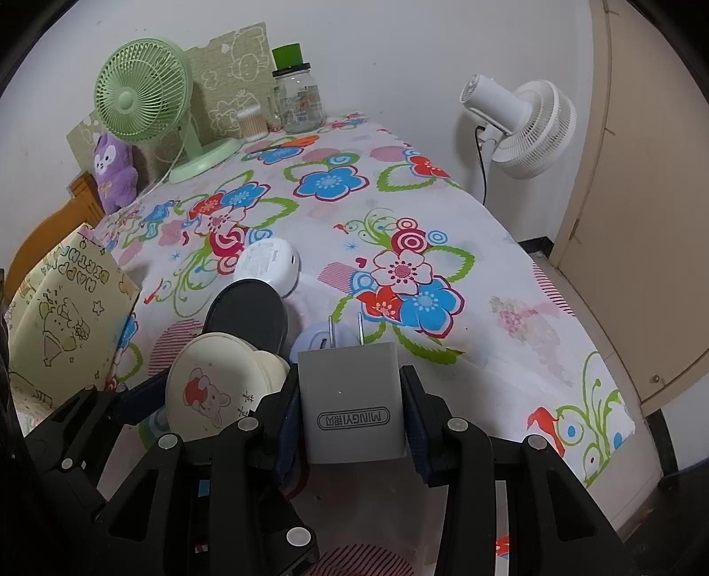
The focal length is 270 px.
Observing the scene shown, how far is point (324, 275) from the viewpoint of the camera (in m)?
0.187

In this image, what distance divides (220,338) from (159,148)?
666 mm

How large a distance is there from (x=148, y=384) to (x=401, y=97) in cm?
73.3

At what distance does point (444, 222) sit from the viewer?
0.206 metres

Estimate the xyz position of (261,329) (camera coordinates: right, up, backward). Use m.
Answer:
(-0.046, -0.013, -0.133)

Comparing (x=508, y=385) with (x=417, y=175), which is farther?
(x=417, y=175)

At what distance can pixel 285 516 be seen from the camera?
0.063 m

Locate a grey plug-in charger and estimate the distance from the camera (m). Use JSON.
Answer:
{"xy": [352, 399], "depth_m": 0.095}

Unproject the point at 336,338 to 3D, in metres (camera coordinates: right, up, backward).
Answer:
(-0.008, -0.019, -0.150)

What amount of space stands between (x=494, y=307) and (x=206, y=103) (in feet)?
2.248

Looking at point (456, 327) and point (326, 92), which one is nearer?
point (456, 327)

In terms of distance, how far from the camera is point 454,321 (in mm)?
148

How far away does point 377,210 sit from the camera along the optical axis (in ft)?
0.747

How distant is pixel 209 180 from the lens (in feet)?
1.210

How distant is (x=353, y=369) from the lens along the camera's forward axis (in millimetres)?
99

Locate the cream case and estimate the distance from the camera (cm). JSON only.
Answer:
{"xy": [213, 389], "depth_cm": 11.9}

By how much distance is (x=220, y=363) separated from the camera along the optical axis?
4.81 inches

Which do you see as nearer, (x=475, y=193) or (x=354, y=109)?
(x=354, y=109)

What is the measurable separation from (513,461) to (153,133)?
586mm
